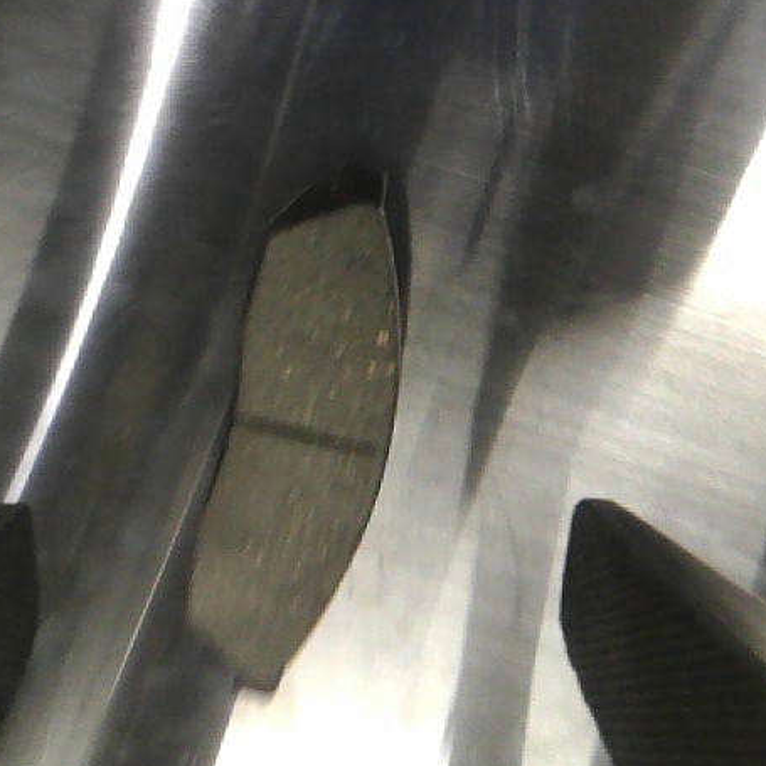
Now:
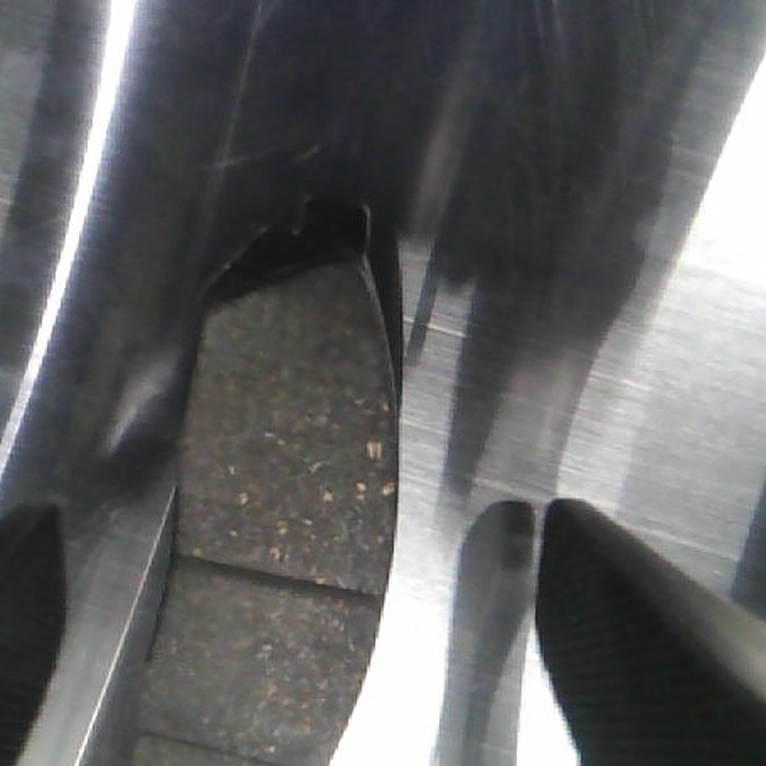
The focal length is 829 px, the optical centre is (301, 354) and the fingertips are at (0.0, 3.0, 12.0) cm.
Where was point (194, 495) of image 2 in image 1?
[250, 373]
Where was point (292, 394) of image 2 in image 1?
[326, 297]
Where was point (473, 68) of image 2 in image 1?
[460, 79]
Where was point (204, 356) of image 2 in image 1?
[264, 267]
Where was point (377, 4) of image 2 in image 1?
[397, 35]
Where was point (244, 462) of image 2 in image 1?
[289, 347]
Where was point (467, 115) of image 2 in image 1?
[454, 111]
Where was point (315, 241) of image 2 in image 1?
[345, 188]
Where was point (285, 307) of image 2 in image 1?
[324, 233]
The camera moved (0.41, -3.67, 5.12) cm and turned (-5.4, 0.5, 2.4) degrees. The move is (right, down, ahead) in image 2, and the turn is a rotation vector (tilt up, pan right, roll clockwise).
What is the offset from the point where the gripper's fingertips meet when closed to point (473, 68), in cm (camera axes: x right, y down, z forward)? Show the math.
Match in image 1: (460, 79)
Lens distortion: small
Corrected for the turn = (460, 79) rotated by (5.4, -0.5, -2.4) degrees = (445, -17)
Shift in y = -17 − 68 = -85 px
Pixels from centre = -17 − 354 = -371 px
Depth = (focal length × move down − pixels from centre × move ahead) ÷ shift = (829 × (-3.67) − (-371) × 5.12) ÷ (-85) = (-3042.43 − (-1899.52)) ÷ (-85) = -1142.91 ÷ (-85) = 13.4 cm
Right of the camera = (x − centre x) × depth ÷ focal length = (473 − 301) × 13.4 ÷ 829 = 2.8 cm
Down from the camera = (y − centre y) × depth ÷ focal length = (68 − 354) × 13.4 ÷ 829 = -4.6 cm
From the fingertips = (right, down, depth) − fingertips = (2.8, -4.6, 13.4) − (0.0, 3.0, 12.0) = (2.8, -7.6, 1.4) cm
Between the fingers? no
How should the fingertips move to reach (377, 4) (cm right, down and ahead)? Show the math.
Match in image 1: (397, 35)
Lens distortion: small
Corrected for the turn = (397, 35) rotated by (5.4, -0.5, -2.4) degrees = (378, -62)
Shift in y = -62 − 4 = -66 px
Pixels from centre = -62 − 354 = -416 px
Depth = (focal length × move down − pixels from centre × move ahead) ÷ shift = (829 × (-3.67) − (-416) × 5.12) ÷ (-66) = (-3042.43 − (-2129.92)) ÷ (-66) = -912.51 ÷ (-66) = 13.8 cm
Right of the camera = (x − centre x) × depth ÷ focal length = (377 − 301) × 13.8 ÷ 829 = 1.3 cm
Down from the camera = (y − centre y) × depth ÷ focal length = (4 − 354) × 13.8 ÷ 829 = -5.8 cm
From the fingertips = (right, down, depth) − fingertips = (1.3, -5.8, 13.8) − (0.0, 3.0, 12.0) = (1.3, -8.8, 1.8) cm
Between the fingers? no
